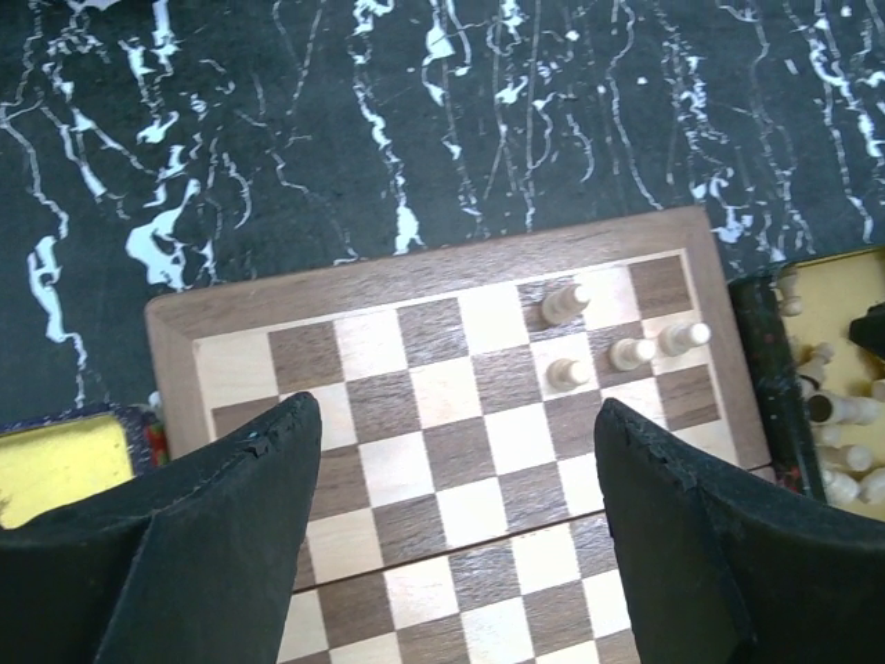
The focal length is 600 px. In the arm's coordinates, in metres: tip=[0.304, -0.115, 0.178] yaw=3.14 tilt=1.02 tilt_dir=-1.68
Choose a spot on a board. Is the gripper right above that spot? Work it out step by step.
Board: at (412, 338)
Spot straight below the gripper: (408, 411)
Error right in the image ~ 0.001 m
Error up in the image ~ 0.035 m
Image right, in the arm's axes = (cos(yaw), sin(yaw)) = (cos(3.14), sin(3.14)) = (-1.000, 0.002)
Image up, in the arm's axes = (-sin(yaw), cos(yaw)) = (-0.002, -1.000)
Move = error right * image right + error up * image up = 0.001 * (-1.000, 0.002) + 0.035 * (-0.002, -1.000) = (-0.001, -0.035) m
Target = tip + move = (0.304, -0.115) + (-0.001, -0.035) = (0.303, -0.150) m
Length of the move = sqrt((-0.001)**2 + (-0.035)**2) = 0.035 m
Lined up (within 0.02 m)? 0.035 >= 0.02, so no
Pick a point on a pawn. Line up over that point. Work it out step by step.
Pawn: at (632, 352)
Spot straight below the gripper: (408, 411)
Error right in the image ~ 0.106 m
Error up in the image ~ 0.029 m
Image right, in the arm's axes = (cos(yaw), sin(yaw)) = (cos(3.14), sin(3.14)) = (-1.000, 0.002)
Image up, in the arm's axes = (-sin(yaw), cos(yaw)) = (-0.002, -1.000)
Move = error right * image right + error up * image up = 0.106 * (-1.000, 0.002) + 0.029 * (-0.002, -1.000) = (-0.106, -0.029) m
Target = tip + move = (0.304, -0.115) + (-0.106, -0.029) = (0.198, -0.144) m
Length of the move = sqrt((-0.106)**2 + (-0.029)**2) = 0.110 m
Lined up to begin with (within 0.02 m)? 0.110 >= 0.02, so no
